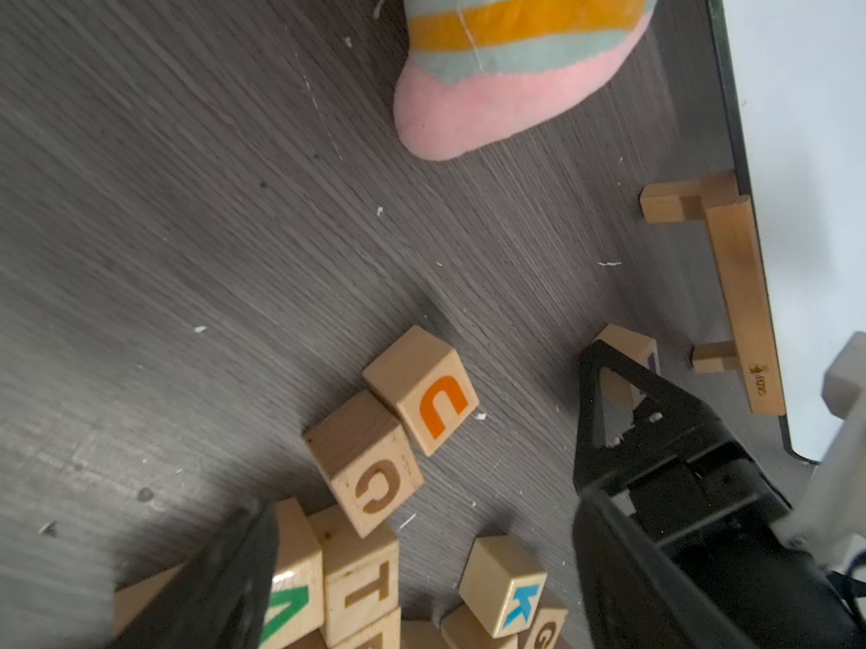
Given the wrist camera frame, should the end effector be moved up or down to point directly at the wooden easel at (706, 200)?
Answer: up
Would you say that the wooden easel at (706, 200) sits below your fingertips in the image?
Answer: no
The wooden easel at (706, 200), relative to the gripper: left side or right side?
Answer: right
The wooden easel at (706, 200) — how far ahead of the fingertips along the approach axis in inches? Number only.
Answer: 6.1
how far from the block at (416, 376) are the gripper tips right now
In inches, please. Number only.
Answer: 2.6
